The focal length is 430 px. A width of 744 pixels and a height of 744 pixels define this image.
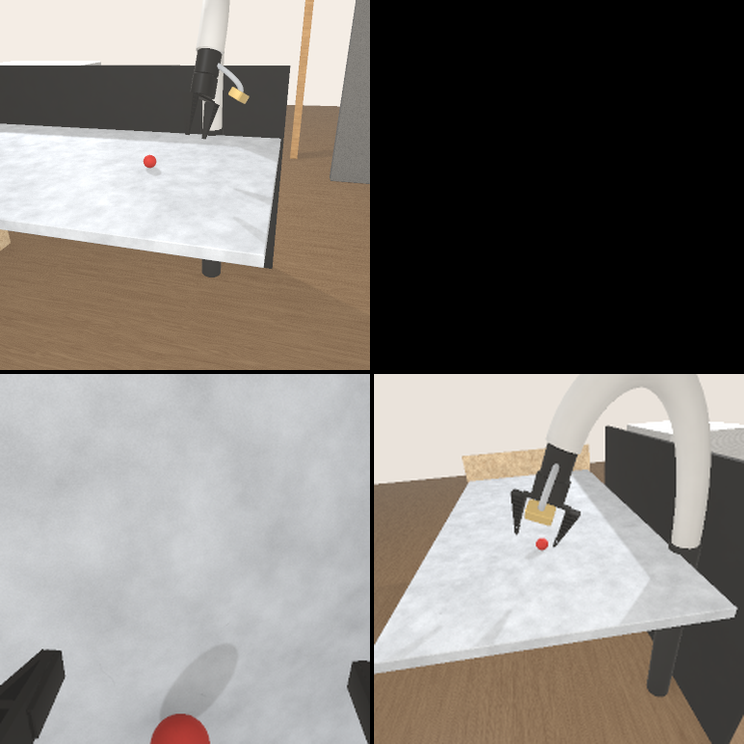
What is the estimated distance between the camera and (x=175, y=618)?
0.27m

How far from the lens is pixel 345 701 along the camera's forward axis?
1.202ft

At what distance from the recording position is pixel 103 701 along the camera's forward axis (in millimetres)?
284

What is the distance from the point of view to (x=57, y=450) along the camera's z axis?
0.668 ft

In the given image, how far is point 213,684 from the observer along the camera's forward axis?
1.010 feet

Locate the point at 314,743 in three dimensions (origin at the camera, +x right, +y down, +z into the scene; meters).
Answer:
(0.112, 0.158, 0.380)

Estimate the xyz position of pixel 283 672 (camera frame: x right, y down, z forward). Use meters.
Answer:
(0.073, 0.084, 0.325)

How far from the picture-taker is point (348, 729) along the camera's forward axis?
387 mm

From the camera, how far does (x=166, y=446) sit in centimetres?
21.8

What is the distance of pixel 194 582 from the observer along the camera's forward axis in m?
0.26

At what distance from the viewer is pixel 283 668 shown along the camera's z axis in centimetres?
32.3

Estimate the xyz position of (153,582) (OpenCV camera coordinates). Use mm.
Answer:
(-18, 13, 254)
